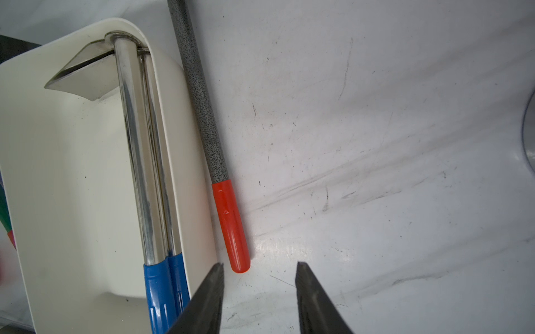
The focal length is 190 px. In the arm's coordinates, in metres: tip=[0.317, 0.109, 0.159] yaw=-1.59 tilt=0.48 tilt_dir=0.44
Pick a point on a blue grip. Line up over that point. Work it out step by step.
Blue grip: pixel (158, 285)
Where the gripper would land: (287, 205)
Offset right in the picture ≈ -0.136 m
Offset up in the picture ≈ -0.080 m
Picture right, in the arm's axes = (cos(yaw), sin(yaw)) = (cos(-1.59), sin(-1.59)) = (-0.019, -1.000)
Picture up, in the arm's axes = (-sin(yaw), cos(yaw)) = (1.000, -0.019)
Move = offset right × picture right + offset up × picture up = -0.136 × (-0.019, -1.000) + (-0.080) × (1.000, -0.019) = (-0.077, 0.138) m
Goal = tip + move = (0.317, 0.109) + (-0.077, 0.138) = (0.240, 0.247) m
Length of the move = √((-0.077)² + 0.138²) = 0.158 m
Lined up to begin with (within 0.02 m)? 0.158 ≥ 0.02, so no
